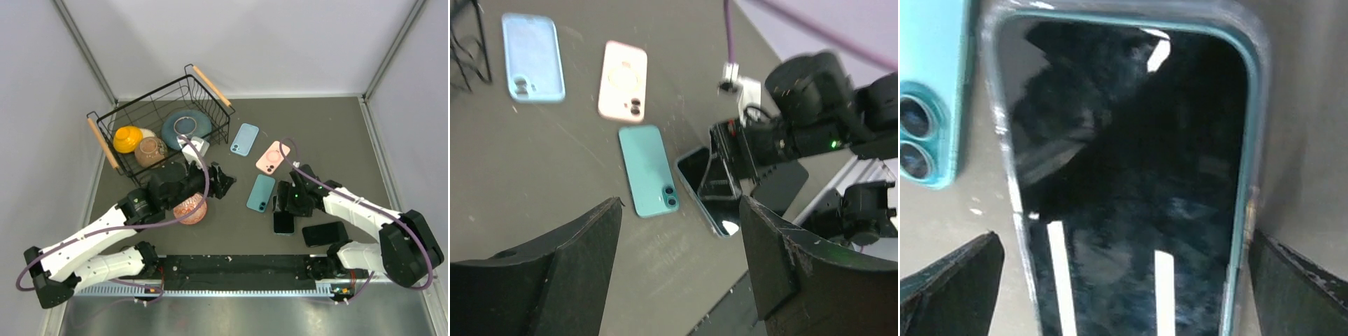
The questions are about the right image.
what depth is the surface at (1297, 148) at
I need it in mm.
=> About 129mm.
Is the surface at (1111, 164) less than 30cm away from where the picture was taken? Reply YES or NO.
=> YES.
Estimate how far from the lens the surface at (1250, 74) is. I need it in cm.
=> About 10.9cm.
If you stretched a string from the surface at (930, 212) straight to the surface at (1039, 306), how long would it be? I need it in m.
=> About 0.059m.
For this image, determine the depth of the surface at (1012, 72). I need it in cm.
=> About 13.2cm.
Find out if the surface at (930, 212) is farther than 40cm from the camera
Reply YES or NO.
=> NO.
